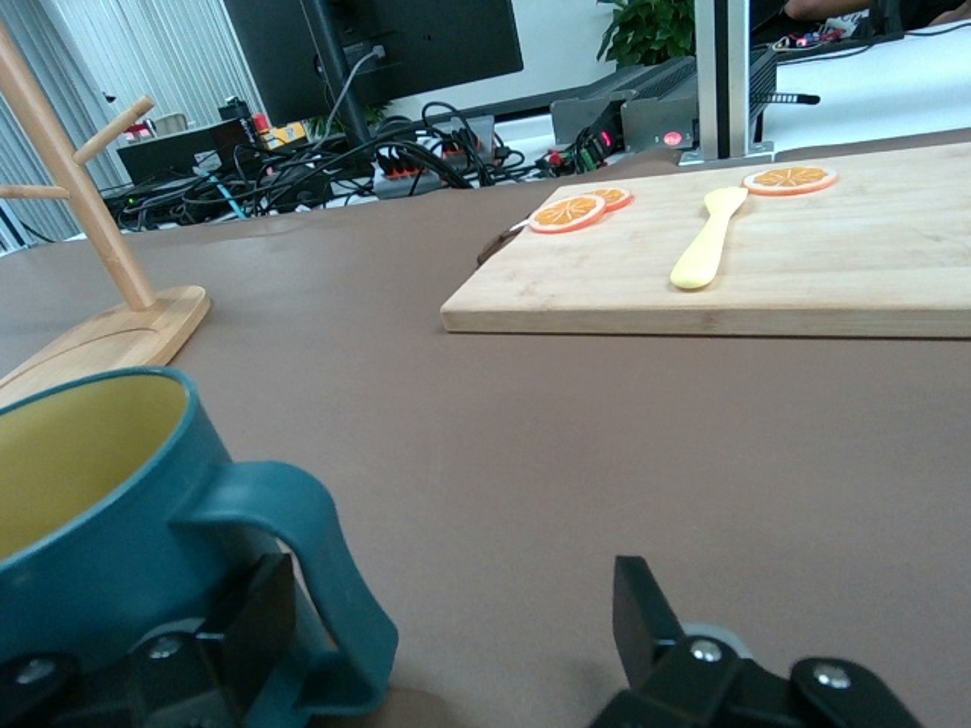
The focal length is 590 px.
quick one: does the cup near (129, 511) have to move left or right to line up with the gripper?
Right.
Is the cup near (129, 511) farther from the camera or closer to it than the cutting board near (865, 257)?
Closer.
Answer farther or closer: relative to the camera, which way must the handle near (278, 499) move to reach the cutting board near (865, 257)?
Farther.
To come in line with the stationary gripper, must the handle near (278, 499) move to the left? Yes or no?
No.
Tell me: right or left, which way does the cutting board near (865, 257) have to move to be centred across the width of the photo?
Left.
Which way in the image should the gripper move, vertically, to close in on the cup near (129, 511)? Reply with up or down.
Up.
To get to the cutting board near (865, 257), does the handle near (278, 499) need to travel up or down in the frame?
Up.
